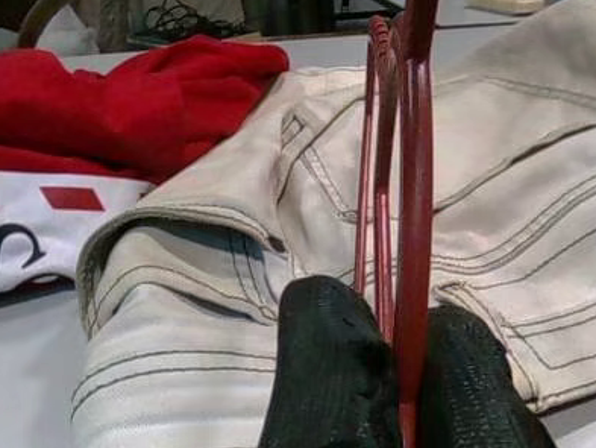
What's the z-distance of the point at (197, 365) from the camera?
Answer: 16.5 cm.
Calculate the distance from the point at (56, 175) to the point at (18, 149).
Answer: 2.5 cm.
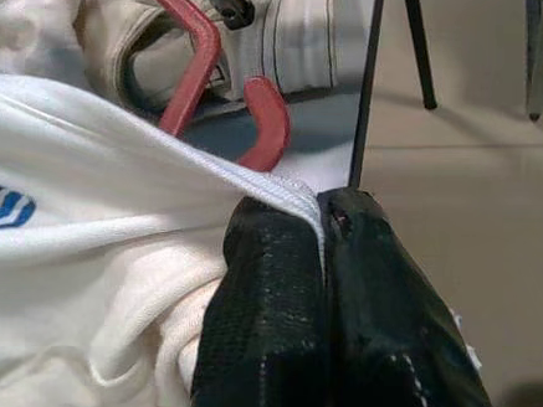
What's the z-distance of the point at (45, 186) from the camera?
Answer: 15.4 cm.
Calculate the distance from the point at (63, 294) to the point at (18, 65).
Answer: 17.8 cm.
